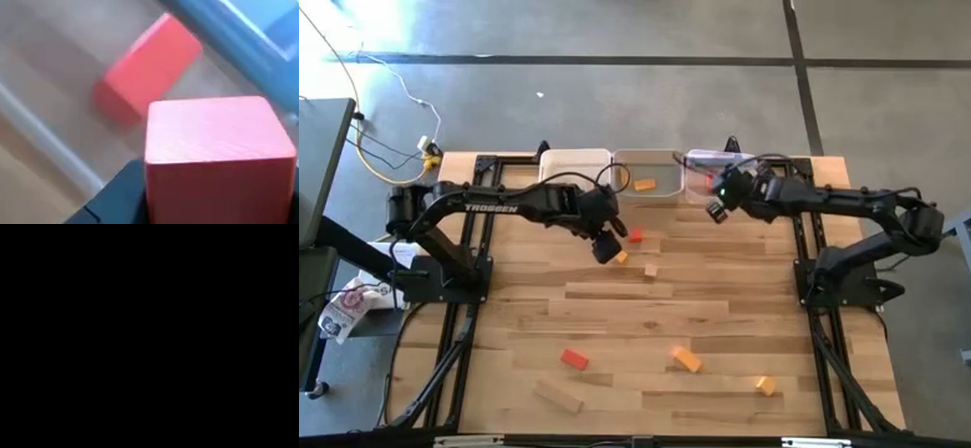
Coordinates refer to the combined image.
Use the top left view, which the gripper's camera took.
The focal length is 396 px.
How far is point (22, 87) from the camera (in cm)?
21.5
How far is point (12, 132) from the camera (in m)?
0.206
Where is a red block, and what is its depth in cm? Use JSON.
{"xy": [147, 68], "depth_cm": 21.3}
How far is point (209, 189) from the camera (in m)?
0.078
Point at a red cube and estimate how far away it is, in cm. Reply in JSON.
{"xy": [219, 183], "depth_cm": 7.8}
